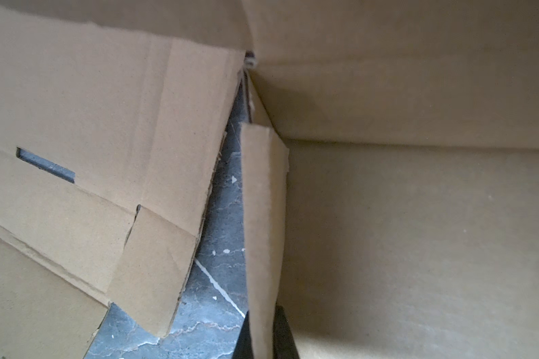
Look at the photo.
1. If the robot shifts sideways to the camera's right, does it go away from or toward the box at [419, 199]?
toward
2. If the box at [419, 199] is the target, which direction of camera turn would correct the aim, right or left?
right
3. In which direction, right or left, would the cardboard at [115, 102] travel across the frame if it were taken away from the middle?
left
